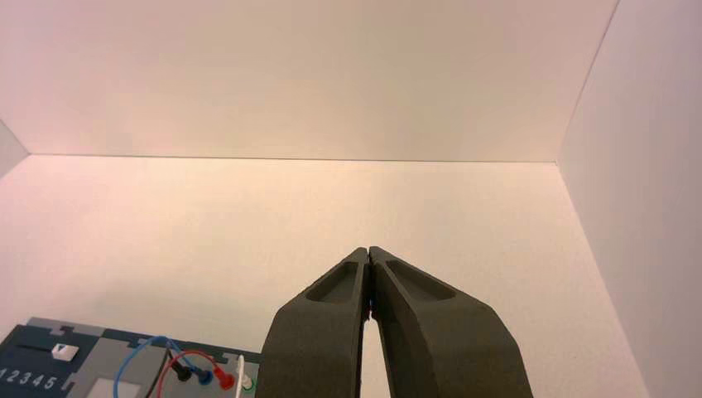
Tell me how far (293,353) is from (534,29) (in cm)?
57.0

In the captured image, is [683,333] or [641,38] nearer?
[683,333]

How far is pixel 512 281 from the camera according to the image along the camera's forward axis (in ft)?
1.575

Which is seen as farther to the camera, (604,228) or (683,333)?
(604,228)

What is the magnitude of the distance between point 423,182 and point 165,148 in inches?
20.84

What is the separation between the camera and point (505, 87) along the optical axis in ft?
1.822

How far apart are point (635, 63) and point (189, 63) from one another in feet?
2.126

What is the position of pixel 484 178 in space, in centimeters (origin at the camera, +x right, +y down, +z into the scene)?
(23.9, -3.2, 62.0)

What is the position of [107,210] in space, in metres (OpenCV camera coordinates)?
(-0.446, 0.025, 0.644)

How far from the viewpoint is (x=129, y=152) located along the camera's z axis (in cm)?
75.1

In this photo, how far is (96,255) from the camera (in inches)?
22.43

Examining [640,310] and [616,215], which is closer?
[640,310]

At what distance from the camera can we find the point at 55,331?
1.278 ft

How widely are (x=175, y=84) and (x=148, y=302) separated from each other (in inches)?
14.65

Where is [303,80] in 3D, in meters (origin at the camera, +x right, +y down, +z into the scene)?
(-0.077, -0.195, 0.587)

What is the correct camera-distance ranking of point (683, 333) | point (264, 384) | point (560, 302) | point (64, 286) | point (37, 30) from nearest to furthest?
point (264, 384) < point (683, 333) < point (560, 302) < point (64, 286) < point (37, 30)

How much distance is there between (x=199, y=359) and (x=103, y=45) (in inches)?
21.54

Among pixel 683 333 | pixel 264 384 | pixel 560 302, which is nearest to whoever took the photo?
pixel 264 384

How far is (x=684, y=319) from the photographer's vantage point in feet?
1.169

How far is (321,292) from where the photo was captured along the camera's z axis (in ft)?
0.312

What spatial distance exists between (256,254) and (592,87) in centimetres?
56.7

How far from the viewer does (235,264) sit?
21.14 inches

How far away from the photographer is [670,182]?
0.377 m
